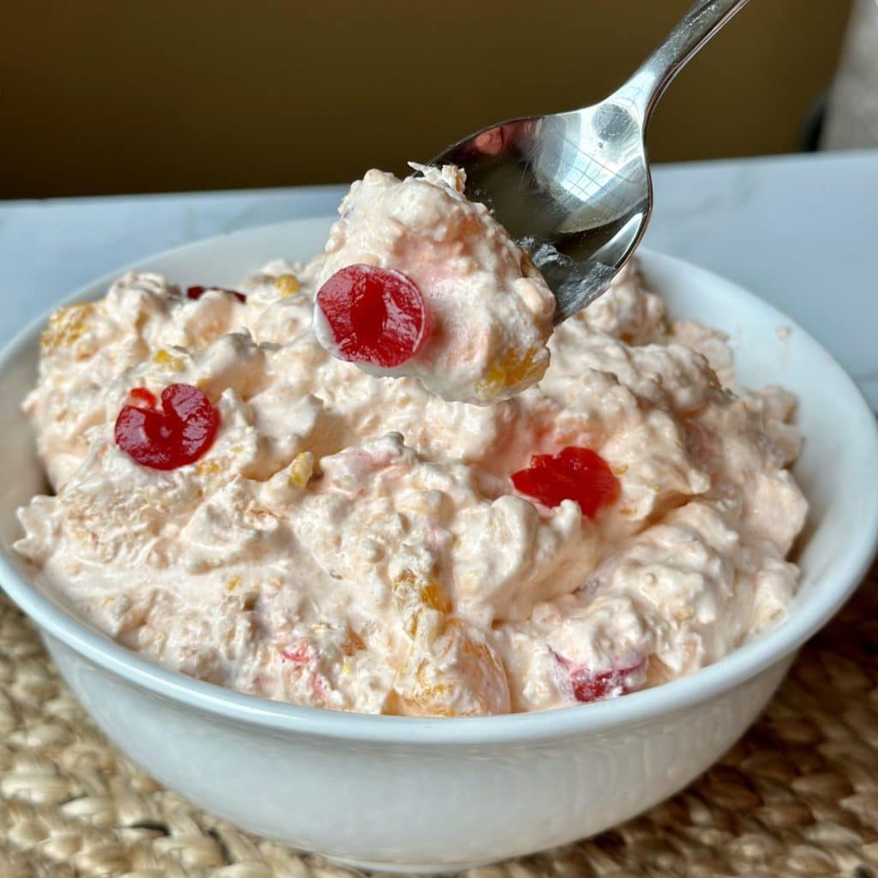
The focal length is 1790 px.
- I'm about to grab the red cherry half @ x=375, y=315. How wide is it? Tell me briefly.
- Approximately 2.0 cm.
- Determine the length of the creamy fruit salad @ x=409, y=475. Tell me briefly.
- 14.0 cm end to end.
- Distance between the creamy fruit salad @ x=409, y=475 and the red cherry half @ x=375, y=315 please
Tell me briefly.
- Around 3.7 cm, point to point.
